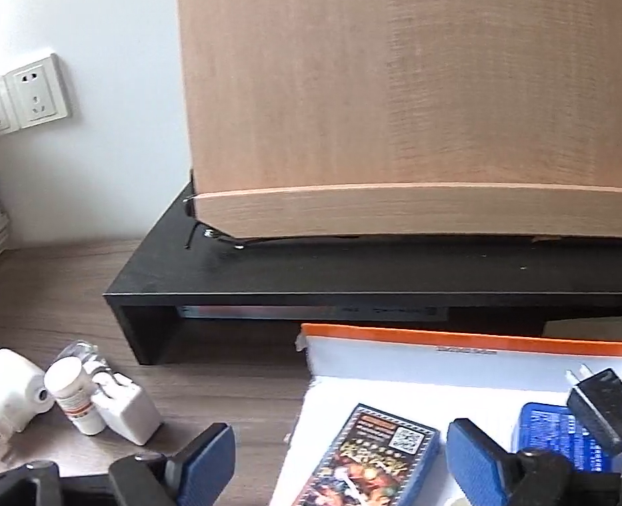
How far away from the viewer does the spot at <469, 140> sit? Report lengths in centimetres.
I'd say 32.8cm.
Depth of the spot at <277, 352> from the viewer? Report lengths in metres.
I'd say 0.388m.
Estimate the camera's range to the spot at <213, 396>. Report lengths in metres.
Roughly 0.355m.
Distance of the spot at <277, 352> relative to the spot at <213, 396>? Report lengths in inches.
Estimated: 2.5in.
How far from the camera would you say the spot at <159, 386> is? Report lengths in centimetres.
Approximately 37.2cm.
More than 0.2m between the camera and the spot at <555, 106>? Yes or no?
yes
